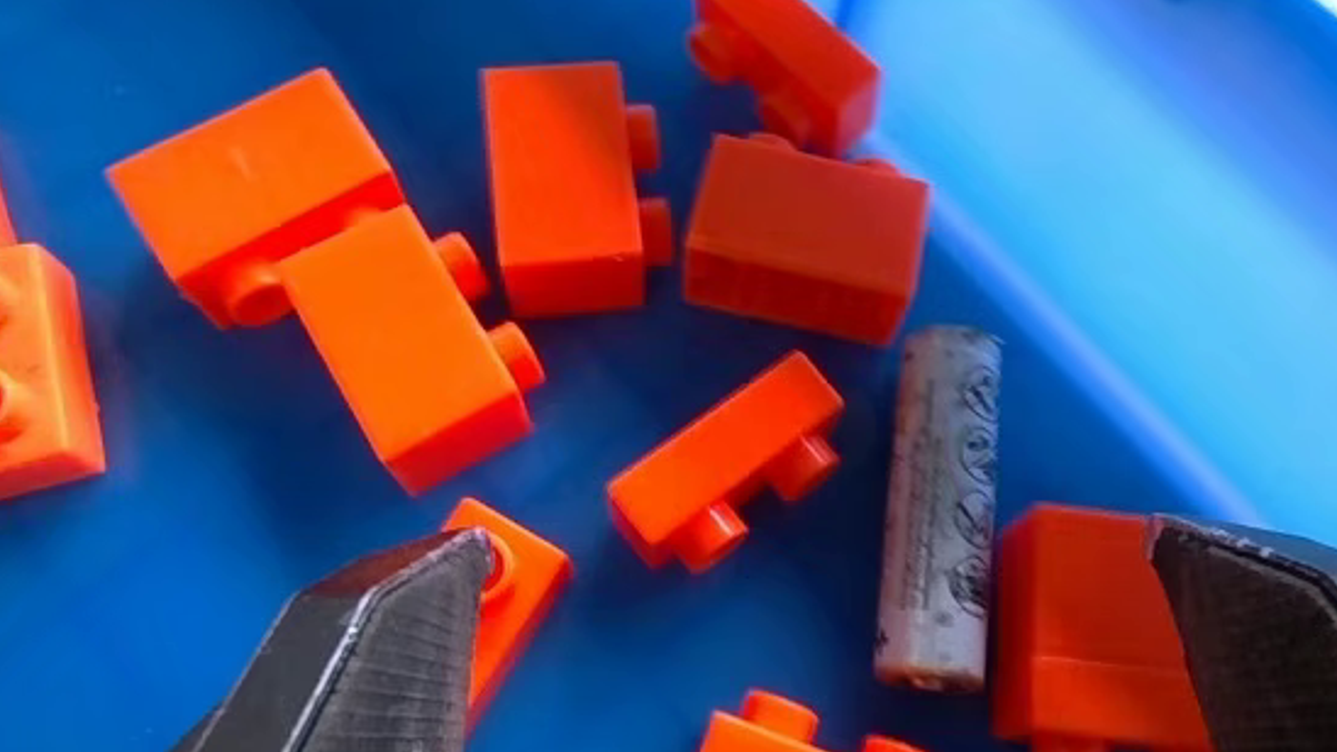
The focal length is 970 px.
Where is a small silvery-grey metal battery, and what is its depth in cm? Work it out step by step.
Pixel: (930, 645)
Opposite edges: (889, 504), (991, 510)
Size in the image = sqrt((991 - 889)**2 + (510 - 504)**2) = 102 px
Real size ~ 1.3 cm
Depth = focal length * real size / size in the image = 970 * 1.3 / 102 = 12.4 cm
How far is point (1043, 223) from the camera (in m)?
0.149
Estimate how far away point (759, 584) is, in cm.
13.2
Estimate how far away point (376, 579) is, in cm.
7.7
